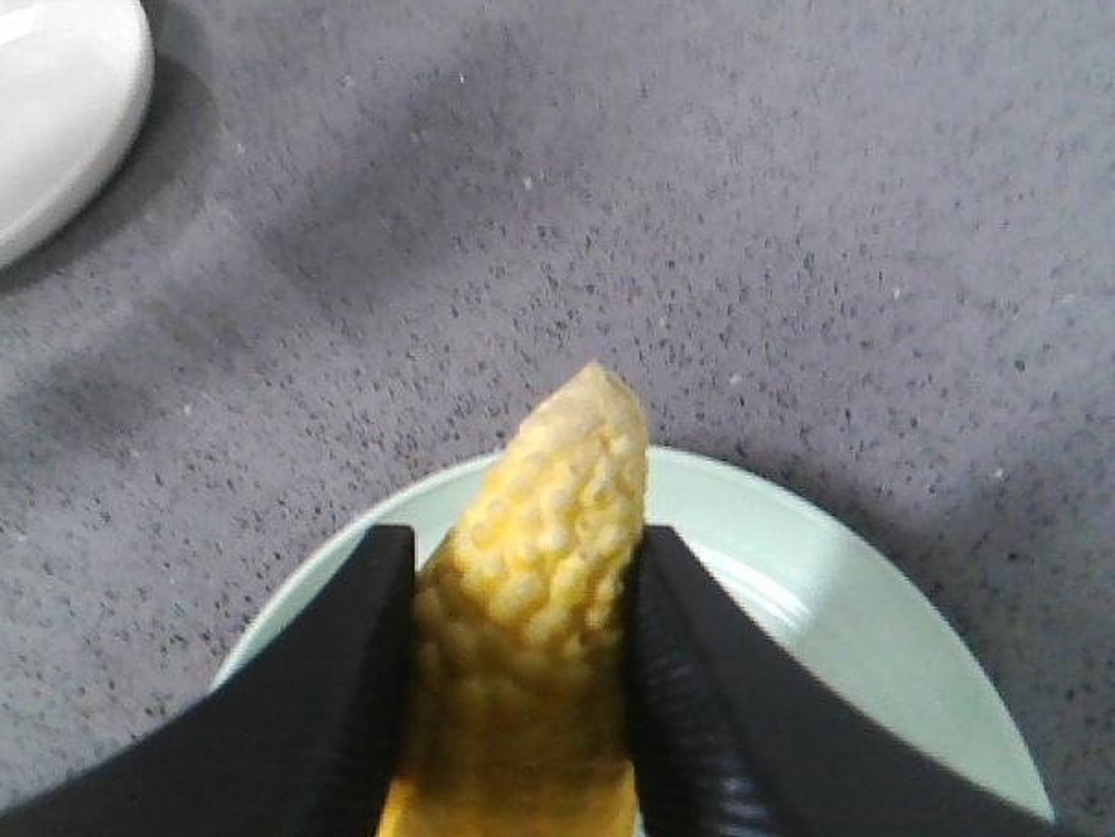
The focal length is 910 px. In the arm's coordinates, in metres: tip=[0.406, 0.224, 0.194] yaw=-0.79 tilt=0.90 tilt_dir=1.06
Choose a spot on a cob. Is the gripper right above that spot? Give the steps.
Cob: pixel (515, 740)
Spot straight below the gripper: (683, 717)
Offset right in the image ≈ 0.004 m
Offset up in the image ≈ -0.019 m
Image right, in the arm's axes = (cos(yaw), sin(yaw)) = (cos(-0.79), sin(-0.79)) = (0.704, -0.710)
Image up, in the arm's axes = (-sin(yaw), cos(yaw)) = (0.710, 0.704)
Move = offset right * image right + offset up * image up = 0.004 * (0.704, -0.710) + (-0.019) * (0.710, 0.704) = (-0.011, -0.016) m
Target = tip + move = (0.406, 0.224) + (-0.011, -0.016) = (0.395, 0.208) m
Length of the move = sqrt((-0.011)^2 + (-0.016)^2) = 0.019 m
Lined up (within 0.02 m)? 0.019 < 0.02, so yes
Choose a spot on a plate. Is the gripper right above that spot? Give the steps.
Plate: pixel (822, 592)
Spot straight below the gripper: (683, 717)
Offset right in the image ≈ 0.037 m
Offset up in the image ≈ 0.025 m
Image right, in the arm's axes = (cos(yaw), sin(yaw)) = (cos(-0.79), sin(-0.79)) = (0.704, -0.710)
Image up, in the arm's axes = (-sin(yaw), cos(yaw)) = (0.710, 0.704)
Move = offset right * image right + offset up * image up = 0.037 * (0.704, -0.710) + 0.025 * (0.710, 0.704) = (0.044, -0.009) m
Target = tip + move = (0.406, 0.224) + (0.044, -0.009) = (0.450, 0.215) m
Length of the move = sqrt(0.044^2 + (-0.009)^2) = 0.045 m
Lined up (within 0.02 m)? 0.045 >= 0.02, so no
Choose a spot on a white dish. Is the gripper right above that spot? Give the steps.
White dish: pixel (43, 48)
Spot straight below the gripper: (683, 717)
Offset right in the image ≈ -0.284 m
Offset up in the image ≈ 0.312 m
Image right, in the arm's axes = (cos(yaw), sin(yaw)) = (cos(-0.79), sin(-0.79)) = (0.704, -0.710)
Image up, in the arm's axes = (-sin(yaw), cos(yaw)) = (0.710, 0.704)
Move = offset right * image right + offset up * image up = -0.284 * (0.704, -0.710) + 0.312 * (0.710, 0.704) = (0.022, 0.421) m
Target = tip + move = (0.406, 0.224) + (0.022, 0.421) = (0.428, 0.645) m
Length of the move = sqrt(0.022^2 + 0.421^2) = 0.422 m
Lined up (within 0.02 m)? 0.422 >= 0.02, so no
